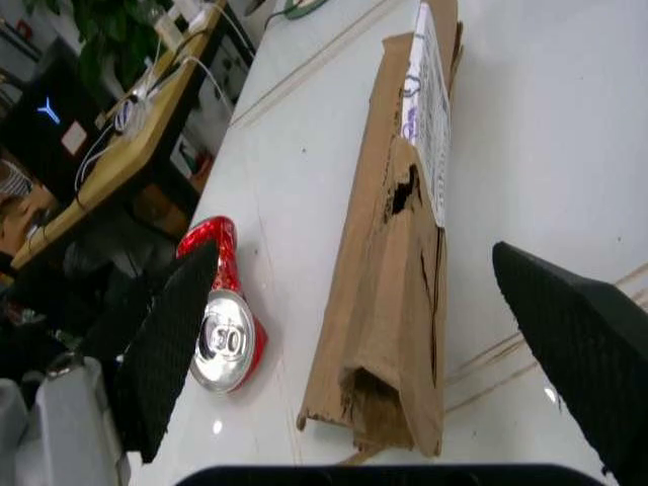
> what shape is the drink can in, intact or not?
crushed and bent
> What depth does the camera see the surface at (221, 205) at? Measure in millimeters. Just the number.
384
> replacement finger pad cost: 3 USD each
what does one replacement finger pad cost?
3 USD
> Which object has the greater depth, the surface at (373, 325) or the surface at (479, 390)?
surface at (479, 390)
> Give me the range from the camera to the torn cardboard @ (399, 254). Measure in millimeters. Just the number.
114
> quick check: the surface at (417, 222) or the surface at (316, 232) closer to cam?
surface at (417, 222)
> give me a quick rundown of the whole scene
A wrist or gripper camera looks down at a scuffed white surface with a torn piece of brown cardboard and a crushed red drink can on it. Dark gripper fingers show at the left and right edges. In the background there's a wooden desk with white cables, a black box with a glowing blue logo and a green plant.
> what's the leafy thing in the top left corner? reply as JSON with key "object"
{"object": "plant"}
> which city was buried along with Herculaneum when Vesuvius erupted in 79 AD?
Pompeii
